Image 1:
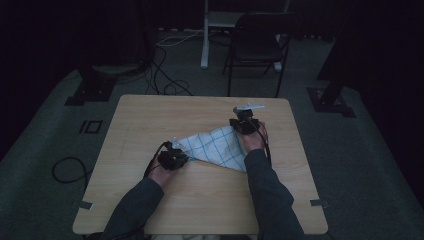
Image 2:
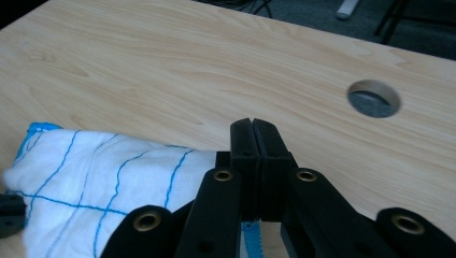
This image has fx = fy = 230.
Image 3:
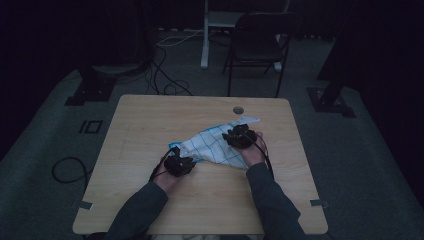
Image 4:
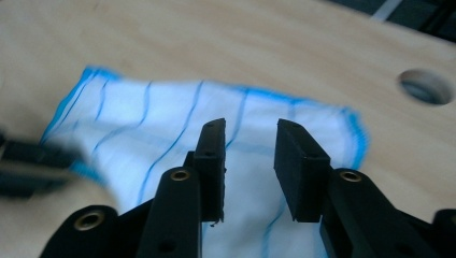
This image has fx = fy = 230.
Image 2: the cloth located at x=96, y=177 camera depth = 200 millimetres
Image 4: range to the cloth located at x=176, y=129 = 219 millimetres
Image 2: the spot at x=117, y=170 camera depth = 196 millimetres
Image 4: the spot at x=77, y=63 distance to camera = 274 millimetres
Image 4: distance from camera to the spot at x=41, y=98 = 247 millimetres
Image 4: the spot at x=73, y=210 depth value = 182 millimetres
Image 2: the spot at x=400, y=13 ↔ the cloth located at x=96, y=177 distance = 974 millimetres
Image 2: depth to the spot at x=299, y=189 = 68 millimetres
